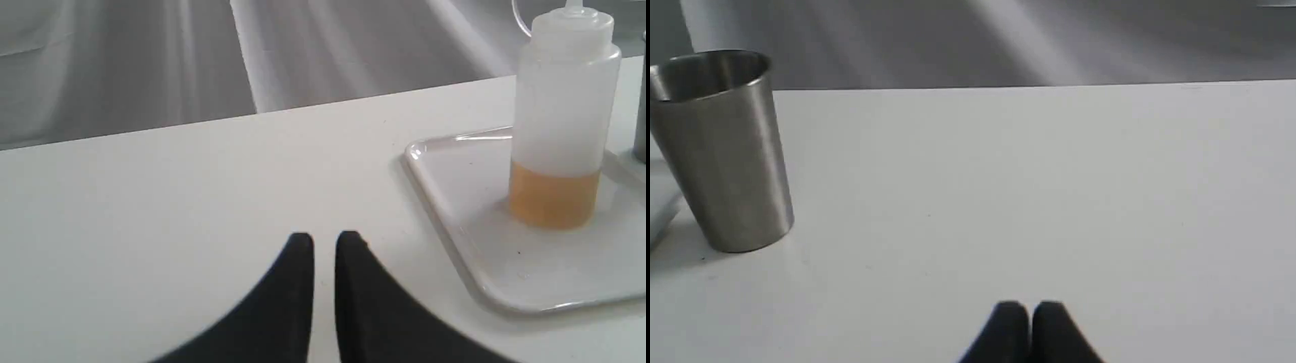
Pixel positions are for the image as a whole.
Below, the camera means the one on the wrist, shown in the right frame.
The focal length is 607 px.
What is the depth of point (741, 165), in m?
0.40
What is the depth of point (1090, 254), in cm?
42.9
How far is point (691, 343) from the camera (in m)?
0.35
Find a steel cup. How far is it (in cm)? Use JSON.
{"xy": [717, 147], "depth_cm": 38.1}
